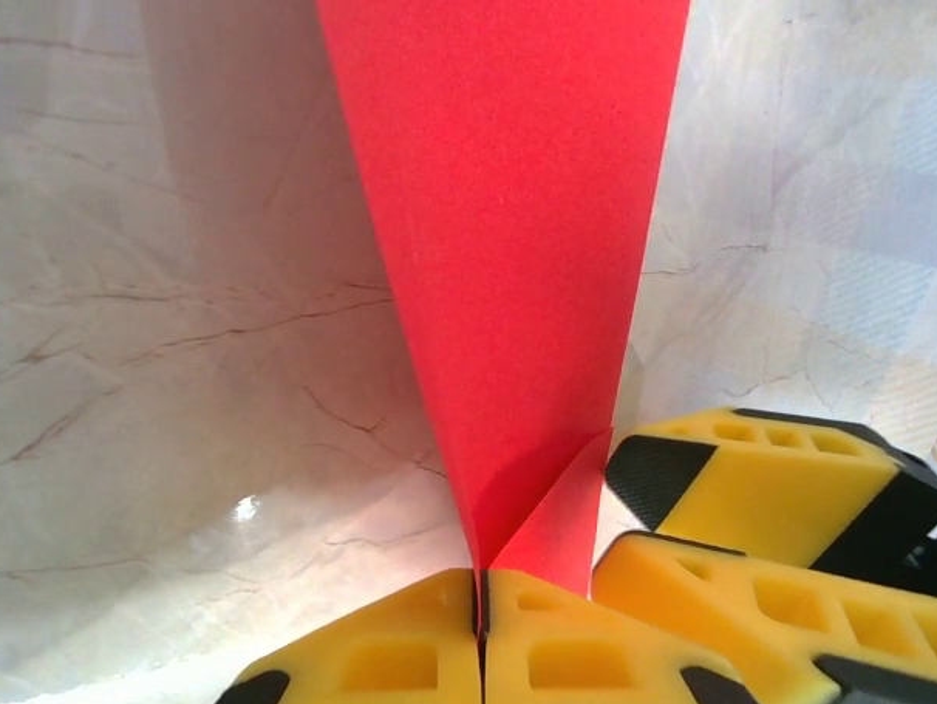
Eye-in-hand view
**Question:** What is the lateral distance, with direction, from the gripper tips to the red paper sheet at (507,119)? Use centimeters. Tell me briefly.
**Answer:** Close to 0.4 cm right.

**Question:** After a 5 cm push forward along its pointing axis, is the end effector still shy of the red paper sheet at (507,119)? Answer yes or no.
**Answer:** no

**Question:** how far up or down should you move the gripper, in its own frame, to line up on the red paper sheet at (507,119)? Use centimeters. Tell me briefly.
**Answer:** Approximately 6.6 cm up.

